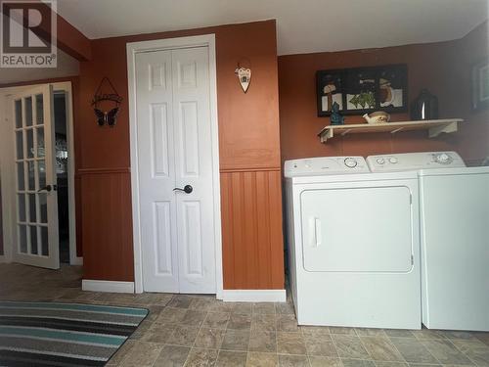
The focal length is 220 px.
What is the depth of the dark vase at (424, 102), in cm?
206.2
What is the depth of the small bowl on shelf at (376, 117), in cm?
197.3
